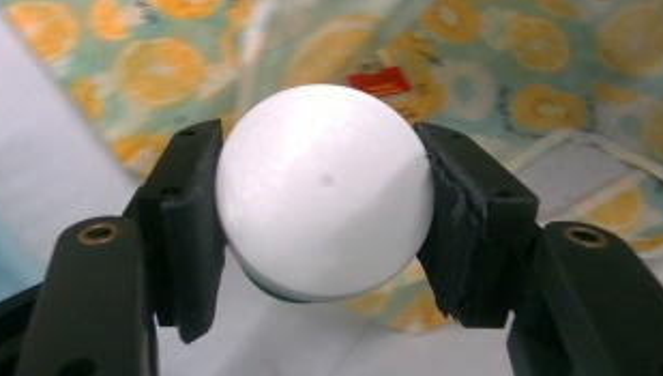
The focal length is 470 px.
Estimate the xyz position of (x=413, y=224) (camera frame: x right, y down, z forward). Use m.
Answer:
(0.017, 0.008, 0.099)

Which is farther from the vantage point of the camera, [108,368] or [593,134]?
[593,134]

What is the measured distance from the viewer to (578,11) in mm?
359

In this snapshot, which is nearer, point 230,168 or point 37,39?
point 230,168

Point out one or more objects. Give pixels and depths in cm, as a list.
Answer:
- small white ball-topped bottle [322, 205]: 9.4 cm

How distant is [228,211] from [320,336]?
0.503ft

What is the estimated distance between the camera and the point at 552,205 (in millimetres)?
292

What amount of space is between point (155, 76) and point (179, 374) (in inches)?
6.28

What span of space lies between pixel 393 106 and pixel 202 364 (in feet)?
0.598

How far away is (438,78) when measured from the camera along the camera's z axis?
0.311 m

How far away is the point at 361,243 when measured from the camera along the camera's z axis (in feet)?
0.311

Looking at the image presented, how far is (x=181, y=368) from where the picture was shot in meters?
0.208

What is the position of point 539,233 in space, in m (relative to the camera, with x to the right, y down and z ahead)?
(0.035, 0.008, 0.082)

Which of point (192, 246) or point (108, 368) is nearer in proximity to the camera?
point (108, 368)

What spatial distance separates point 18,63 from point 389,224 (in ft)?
0.834

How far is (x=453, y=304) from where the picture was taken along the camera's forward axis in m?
0.090

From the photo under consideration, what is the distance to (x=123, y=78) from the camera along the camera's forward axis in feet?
0.817

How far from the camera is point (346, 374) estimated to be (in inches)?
8.88
